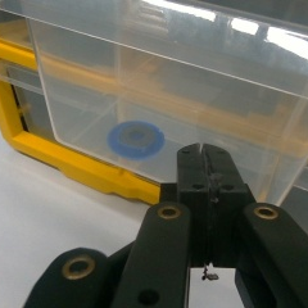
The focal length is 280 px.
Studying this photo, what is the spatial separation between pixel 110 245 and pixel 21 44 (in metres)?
0.18

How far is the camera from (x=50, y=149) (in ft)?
0.93

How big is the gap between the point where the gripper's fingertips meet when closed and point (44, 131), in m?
0.21

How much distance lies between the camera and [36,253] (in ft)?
0.74

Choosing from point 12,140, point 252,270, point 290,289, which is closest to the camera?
point 290,289

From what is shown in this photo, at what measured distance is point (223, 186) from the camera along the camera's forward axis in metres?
0.08

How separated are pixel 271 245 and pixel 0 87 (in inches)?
10.54

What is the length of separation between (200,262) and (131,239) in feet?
0.55

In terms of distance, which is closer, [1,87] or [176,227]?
[176,227]

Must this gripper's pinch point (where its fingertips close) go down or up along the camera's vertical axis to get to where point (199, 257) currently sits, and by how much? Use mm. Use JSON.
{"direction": "down", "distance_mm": 22}

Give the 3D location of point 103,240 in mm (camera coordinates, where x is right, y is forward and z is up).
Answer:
(-42, 238, -73)

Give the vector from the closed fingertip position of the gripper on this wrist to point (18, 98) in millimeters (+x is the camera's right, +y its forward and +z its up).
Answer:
(-143, 158, 61)

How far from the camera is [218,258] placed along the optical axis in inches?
3.20

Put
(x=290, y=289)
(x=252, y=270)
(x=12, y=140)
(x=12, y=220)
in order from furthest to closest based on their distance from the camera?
(x=12, y=140), (x=12, y=220), (x=252, y=270), (x=290, y=289)

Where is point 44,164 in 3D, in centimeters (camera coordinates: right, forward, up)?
(-11.4, 29.9, -1.1)

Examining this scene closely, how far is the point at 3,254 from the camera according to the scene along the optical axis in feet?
0.73

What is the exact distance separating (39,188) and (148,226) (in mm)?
236

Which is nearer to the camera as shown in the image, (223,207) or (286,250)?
(286,250)

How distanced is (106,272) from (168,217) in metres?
0.02

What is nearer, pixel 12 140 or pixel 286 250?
pixel 286 250

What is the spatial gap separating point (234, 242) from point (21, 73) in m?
0.23

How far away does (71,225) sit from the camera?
0.811ft

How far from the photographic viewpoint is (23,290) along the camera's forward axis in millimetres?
205

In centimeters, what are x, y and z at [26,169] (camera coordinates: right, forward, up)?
(-12.9, 29.2, -1.6)

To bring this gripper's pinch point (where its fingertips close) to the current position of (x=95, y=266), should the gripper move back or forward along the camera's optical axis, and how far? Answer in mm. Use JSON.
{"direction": "back", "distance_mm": 53}

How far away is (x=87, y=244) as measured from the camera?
235 mm

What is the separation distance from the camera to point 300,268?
0.05 m
